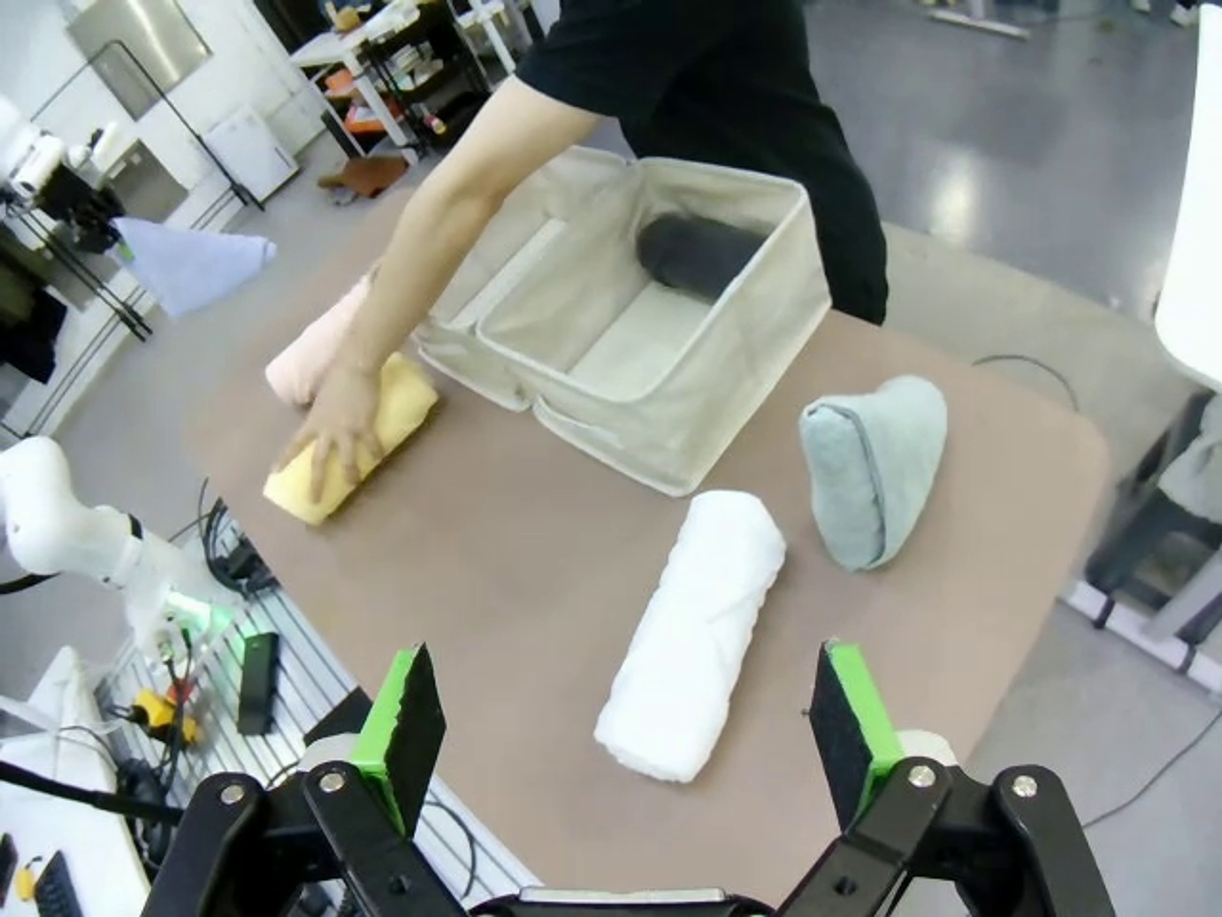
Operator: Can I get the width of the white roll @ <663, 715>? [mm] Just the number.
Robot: 78
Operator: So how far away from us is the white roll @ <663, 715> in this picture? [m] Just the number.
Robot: 0.463
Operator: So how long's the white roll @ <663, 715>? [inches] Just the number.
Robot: 8.6
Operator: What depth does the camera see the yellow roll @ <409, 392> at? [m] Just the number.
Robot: 0.757
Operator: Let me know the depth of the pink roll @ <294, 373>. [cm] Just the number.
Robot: 85.5
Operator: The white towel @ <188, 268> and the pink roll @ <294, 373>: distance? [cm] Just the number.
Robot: 21.2
